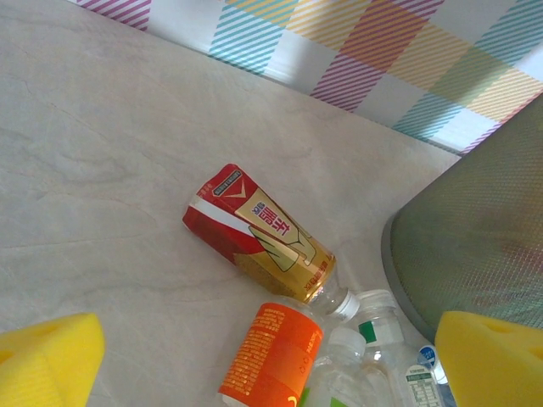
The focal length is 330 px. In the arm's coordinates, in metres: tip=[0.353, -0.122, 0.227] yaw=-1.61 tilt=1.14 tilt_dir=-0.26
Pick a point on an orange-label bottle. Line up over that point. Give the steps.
Orange-label bottle: at (270, 369)
Spot straight below the gripper: (148, 402)
Error right in the picture ≈ 0.071 m
Error up in the picture ≈ 0.019 m
Picture right, in the arm's axes = (cos(yaw), sin(yaw)) = (cos(-1.61), sin(-1.61)) = (-0.039, -0.999)
Picture up, in the arm's axes = (-sin(yaw), cos(yaw)) = (0.999, -0.039)
Move = error right · picture right + error up · picture up = 0.071 · (-0.039, -0.999) + 0.019 · (0.999, -0.039) = (0.016, -0.072) m
Target = tip + move = (0.353, -0.122) + (0.016, -0.072) = (0.369, -0.194) m
Distance to move = √(0.016² + (-0.072)²) = 0.074 m
Already lined up (within 0.02 m)? 0.074 ≥ 0.02, so no
